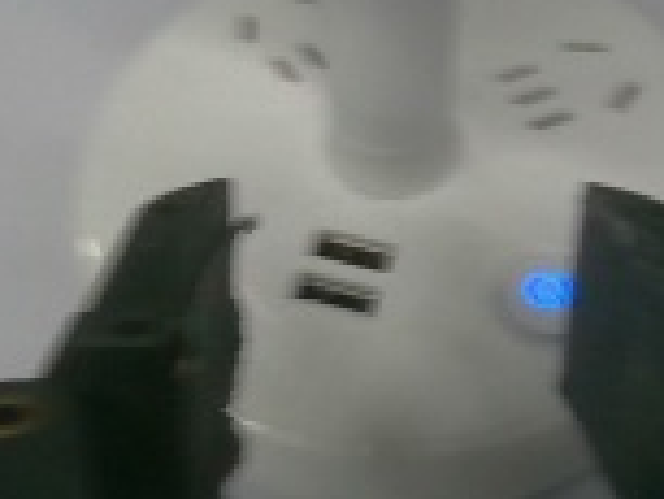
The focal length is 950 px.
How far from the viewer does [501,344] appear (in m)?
0.145

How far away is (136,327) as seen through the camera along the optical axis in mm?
77

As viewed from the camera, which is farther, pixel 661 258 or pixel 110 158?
pixel 110 158

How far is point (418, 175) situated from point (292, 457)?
0.050m

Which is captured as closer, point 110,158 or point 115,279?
point 115,279

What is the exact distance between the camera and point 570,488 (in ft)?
0.531

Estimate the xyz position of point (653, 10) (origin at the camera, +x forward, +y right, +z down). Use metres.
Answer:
(0.223, 0.076, -0.057)

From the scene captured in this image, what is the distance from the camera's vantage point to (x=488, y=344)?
5.71 inches

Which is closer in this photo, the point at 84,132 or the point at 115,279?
the point at 115,279

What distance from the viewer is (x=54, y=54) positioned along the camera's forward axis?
23.0 centimetres

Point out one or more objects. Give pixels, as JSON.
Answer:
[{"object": "lit blue button", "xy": [548, 292]}]

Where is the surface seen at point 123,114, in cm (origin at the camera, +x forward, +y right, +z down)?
(17.8, -4.0, -2.6)

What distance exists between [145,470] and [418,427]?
0.070 m

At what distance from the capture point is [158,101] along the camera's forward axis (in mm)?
179

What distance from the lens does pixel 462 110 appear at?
170mm

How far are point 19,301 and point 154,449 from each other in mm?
125

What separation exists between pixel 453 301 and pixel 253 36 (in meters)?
0.071

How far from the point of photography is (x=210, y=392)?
85 millimetres
